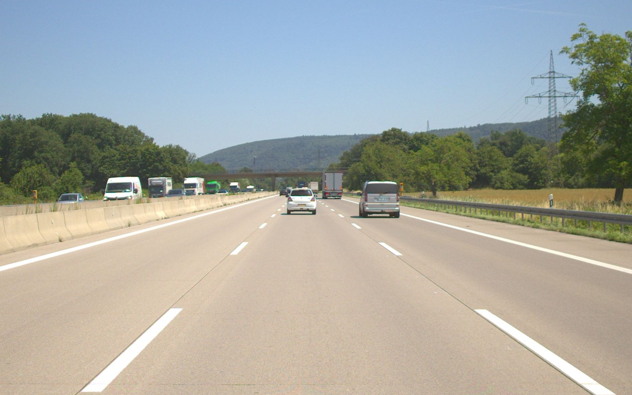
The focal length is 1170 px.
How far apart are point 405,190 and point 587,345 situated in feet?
156

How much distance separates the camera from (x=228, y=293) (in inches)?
661

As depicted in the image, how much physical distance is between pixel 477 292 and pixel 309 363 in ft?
24.2

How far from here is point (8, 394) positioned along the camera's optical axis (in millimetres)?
8578

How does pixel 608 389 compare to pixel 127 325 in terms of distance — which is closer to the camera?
pixel 608 389

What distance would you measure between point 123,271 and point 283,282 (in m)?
3.78

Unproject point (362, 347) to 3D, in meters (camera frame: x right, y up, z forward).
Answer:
(0.44, -1.42, 11.12)

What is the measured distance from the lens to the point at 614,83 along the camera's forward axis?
71009 millimetres

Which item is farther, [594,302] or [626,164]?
[626,164]

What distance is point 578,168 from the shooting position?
78232 millimetres

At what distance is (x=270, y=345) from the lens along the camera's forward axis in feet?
37.0

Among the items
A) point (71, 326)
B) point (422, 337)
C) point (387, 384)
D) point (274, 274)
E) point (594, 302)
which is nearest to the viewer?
point (387, 384)

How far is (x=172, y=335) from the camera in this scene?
12018 millimetres

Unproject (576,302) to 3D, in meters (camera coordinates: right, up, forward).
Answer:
(3.47, -1.39, 15.66)

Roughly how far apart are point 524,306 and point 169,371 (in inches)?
266

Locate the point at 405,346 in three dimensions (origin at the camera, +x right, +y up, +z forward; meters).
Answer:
(0.85, -1.41, 11.16)

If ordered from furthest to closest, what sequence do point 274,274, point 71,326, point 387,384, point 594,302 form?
point 274,274
point 594,302
point 71,326
point 387,384

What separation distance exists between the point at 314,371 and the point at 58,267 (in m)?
13.3

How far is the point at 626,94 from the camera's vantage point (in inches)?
2928

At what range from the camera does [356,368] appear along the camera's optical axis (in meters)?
9.90

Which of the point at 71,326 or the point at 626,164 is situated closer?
the point at 71,326

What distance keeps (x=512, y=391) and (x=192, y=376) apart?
8.37 feet

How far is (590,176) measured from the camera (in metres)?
77.6
